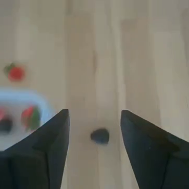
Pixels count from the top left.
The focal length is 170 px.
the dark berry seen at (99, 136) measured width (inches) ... 1
